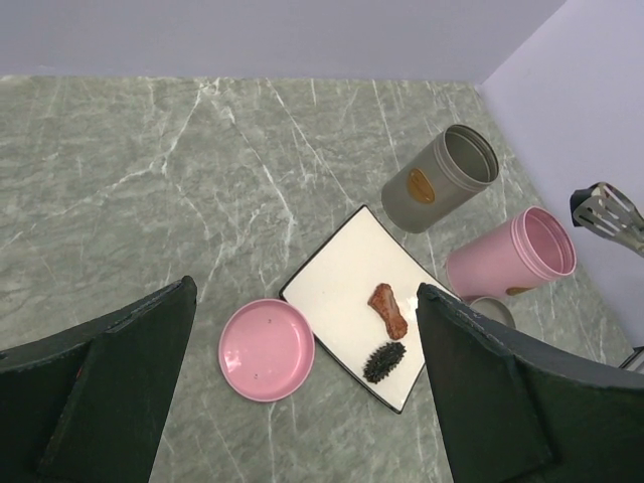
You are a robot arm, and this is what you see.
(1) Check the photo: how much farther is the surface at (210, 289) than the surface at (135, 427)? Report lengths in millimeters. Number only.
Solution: 369
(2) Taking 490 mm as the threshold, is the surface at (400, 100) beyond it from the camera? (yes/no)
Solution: yes
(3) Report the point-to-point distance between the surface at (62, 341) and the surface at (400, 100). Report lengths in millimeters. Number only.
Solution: 818
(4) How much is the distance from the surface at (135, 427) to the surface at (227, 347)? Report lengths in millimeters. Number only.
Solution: 351
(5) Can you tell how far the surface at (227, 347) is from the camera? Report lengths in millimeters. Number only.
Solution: 443
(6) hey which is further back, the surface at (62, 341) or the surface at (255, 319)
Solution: surface at (255, 319)
